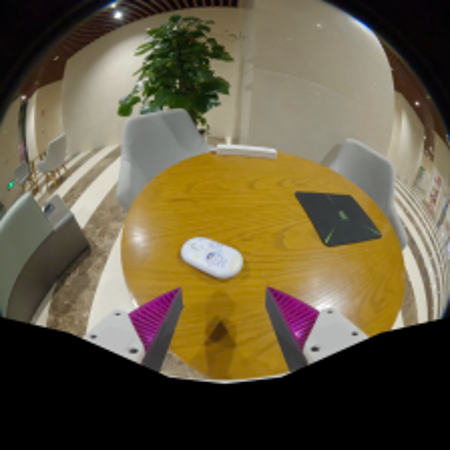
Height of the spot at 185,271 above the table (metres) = 0.000
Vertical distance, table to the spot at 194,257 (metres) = 0.017
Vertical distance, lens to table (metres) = 0.255
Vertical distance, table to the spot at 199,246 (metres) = 0.019
